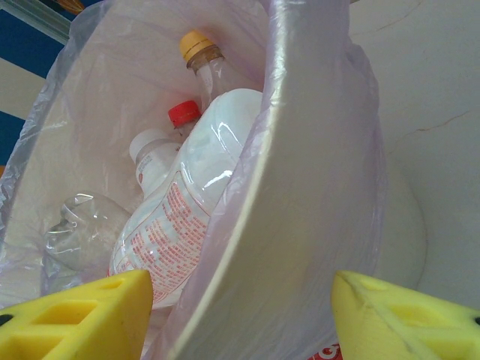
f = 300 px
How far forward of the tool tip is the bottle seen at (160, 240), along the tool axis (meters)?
Looks like 0.025 m.
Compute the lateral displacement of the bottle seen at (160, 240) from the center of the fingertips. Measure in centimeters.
3.3 cm left, more or less.
